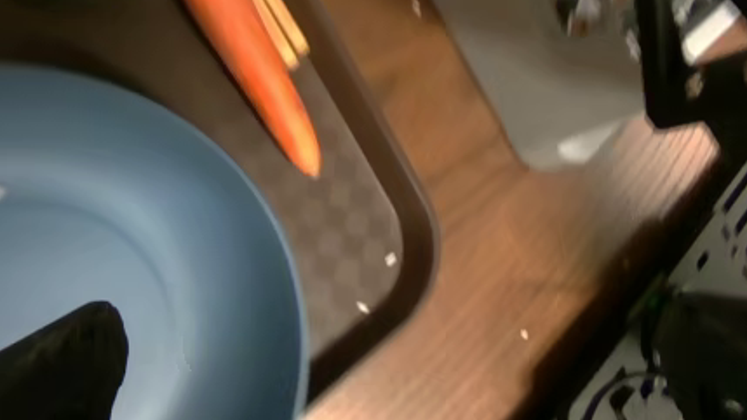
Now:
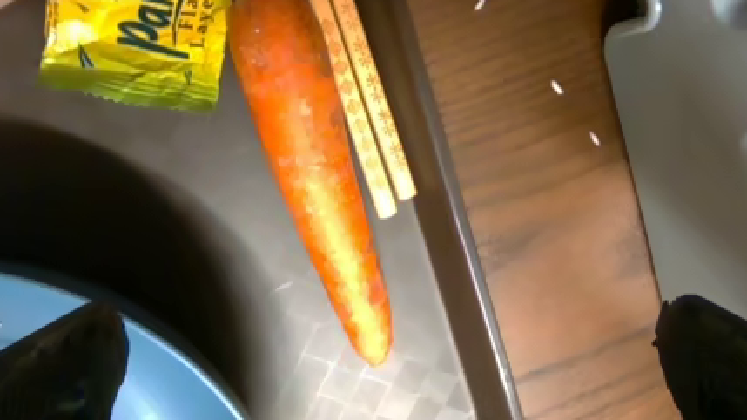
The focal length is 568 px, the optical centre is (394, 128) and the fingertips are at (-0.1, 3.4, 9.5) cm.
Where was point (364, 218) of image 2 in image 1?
[278, 55]
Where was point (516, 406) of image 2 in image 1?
[422, 192]
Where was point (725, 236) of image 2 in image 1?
[511, 26]
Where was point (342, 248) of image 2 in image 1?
[268, 72]
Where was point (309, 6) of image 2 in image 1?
out of view
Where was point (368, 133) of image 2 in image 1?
[265, 8]
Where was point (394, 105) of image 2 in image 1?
out of view
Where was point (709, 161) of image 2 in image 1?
out of view
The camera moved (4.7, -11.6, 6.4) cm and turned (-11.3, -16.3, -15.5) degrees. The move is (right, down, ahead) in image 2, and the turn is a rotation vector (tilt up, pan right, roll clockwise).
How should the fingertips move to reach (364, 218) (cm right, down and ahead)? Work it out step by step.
Same point in image 1: (278, 55)
Lens distortion: small
With the camera's turn undone = (278, 55) rotated by (11.3, 16.3, 15.5) degrees = (478, -69)
Parallax in y = -69 - 218 = -287 px
Pixels from centre = -69 - 128 = -197 px
Depth = (focal length × move down - pixels from centre × move ahead) / parallax = (568 × (-11.6) - (-197) × 6.4) / (-287) = (-6588.8 - (-1260.8)) / (-287) = -5328 / (-287) = 18.6 cm
Right of the camera = (x - centre x) × depth / focal length = (364 - 394) × 18.6 / 568 = -1.0 cm
Down from the camera = (y - centre y) × depth / focal length = (218 - 128) × 18.6 / 568 = 2.9 cm
From the fingertips = (right, down, depth) - fingertips = (-1.0, 2.9, 18.6) - (-0.1, 3.4, 9.5) = (-0.9, -0.5, 9.1) cm
If I closed now, would that point be between the fingertips? no
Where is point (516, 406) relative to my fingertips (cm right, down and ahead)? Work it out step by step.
Same point in image 1: (422, 192)
Lens distortion: small
With the camera's turn undone = (422, 192) rotated by (11.3, 16.3, 15.5) degrees = (585, 109)
Parallax in y = 109 - 406 = -297 px
Pixels from centre = 109 - 128 = -19 px
Depth = (focal length × move down - pixels from centre × move ahead) / parallax = (568 × (-11.6) - (-19) × 6.4) / (-297) = (-6588.8 - (-121.6)) / (-297) = -6467.2 / (-297) = 21.8 cm
Right of the camera = (x - centre x) × depth / focal length = (516 - 394) × 21.8 / 568 = 4.7 cm
Down from the camera = (y - centre y) × depth / focal length = (406 - 128) × 21.8 / 568 = 10.7 cm
From the fingertips = (right, down, depth) - fingertips = (4.7, 10.7, 21.8) - (-0.1, 3.4, 9.5) = (4.8, 7.3, 12.3) cm
If I closed now, would that point be between the fingertips? no
